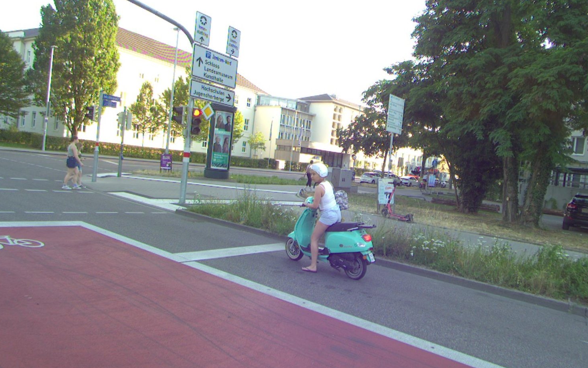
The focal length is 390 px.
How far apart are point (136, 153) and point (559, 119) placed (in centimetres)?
3871

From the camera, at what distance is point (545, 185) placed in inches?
562

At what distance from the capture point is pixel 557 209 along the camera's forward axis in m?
30.2

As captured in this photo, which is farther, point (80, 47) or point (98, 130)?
point (98, 130)

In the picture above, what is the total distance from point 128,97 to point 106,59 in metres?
17.7

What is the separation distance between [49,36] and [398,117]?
38149 millimetres

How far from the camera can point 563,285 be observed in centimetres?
608

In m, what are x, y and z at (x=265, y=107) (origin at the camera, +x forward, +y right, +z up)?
(75.60, -5.28, 13.97)

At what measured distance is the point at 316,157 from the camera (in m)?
67.5

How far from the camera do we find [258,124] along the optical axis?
76.6 m

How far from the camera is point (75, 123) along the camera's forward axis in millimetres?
41266

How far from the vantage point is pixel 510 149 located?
12.6 meters

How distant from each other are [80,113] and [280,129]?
125ft

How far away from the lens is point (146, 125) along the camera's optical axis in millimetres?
48450

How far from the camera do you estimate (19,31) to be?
56.9 m

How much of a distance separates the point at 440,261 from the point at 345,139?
3122cm

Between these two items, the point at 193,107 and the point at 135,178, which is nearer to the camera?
the point at 135,178

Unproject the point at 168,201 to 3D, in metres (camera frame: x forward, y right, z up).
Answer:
(13.47, -4.09, -0.53)

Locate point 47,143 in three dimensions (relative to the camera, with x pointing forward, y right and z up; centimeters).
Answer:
(3647, -2139, 339)

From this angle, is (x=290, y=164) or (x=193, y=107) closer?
(x=193, y=107)

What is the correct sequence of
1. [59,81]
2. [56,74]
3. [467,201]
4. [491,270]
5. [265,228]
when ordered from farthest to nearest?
[59,81] > [56,74] > [467,201] > [265,228] > [491,270]

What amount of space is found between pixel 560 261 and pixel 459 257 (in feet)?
5.47

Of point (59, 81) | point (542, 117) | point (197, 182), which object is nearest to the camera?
point (542, 117)
